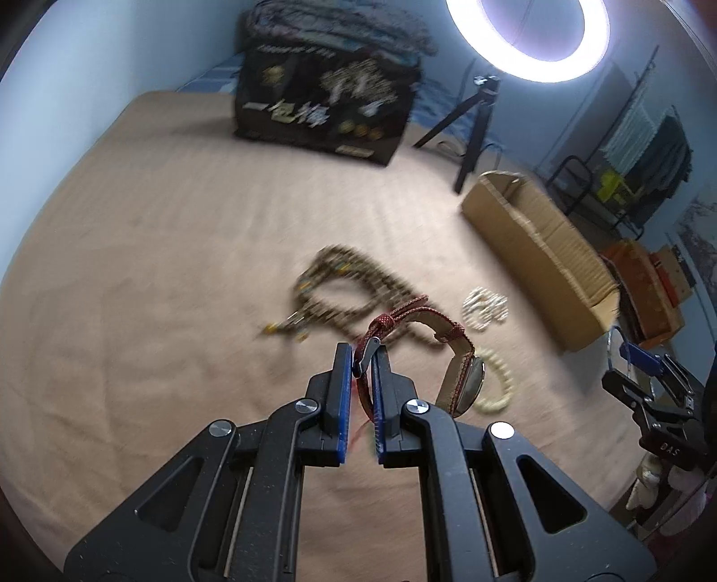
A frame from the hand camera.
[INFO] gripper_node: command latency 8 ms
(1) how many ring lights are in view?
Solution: just one
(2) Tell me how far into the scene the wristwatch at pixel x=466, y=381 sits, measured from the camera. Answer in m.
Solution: 0.109 m
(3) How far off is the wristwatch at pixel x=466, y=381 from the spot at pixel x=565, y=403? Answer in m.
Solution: 0.238 m
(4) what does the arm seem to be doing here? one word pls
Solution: Grasping
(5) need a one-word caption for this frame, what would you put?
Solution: Watch
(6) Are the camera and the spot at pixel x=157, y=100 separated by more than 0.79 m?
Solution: No
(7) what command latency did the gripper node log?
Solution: 8 ms
